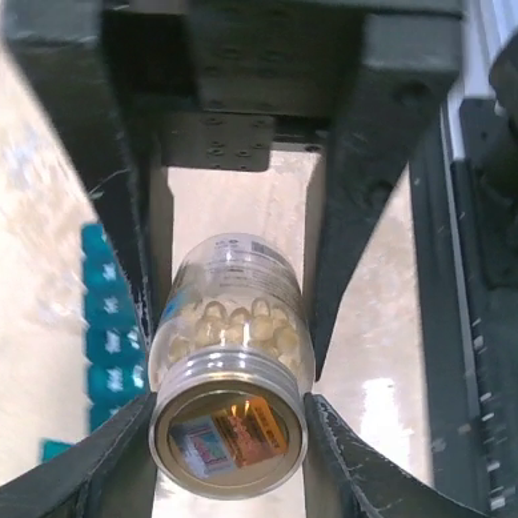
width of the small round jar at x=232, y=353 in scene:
48 millimeters
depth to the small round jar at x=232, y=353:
131 millimeters
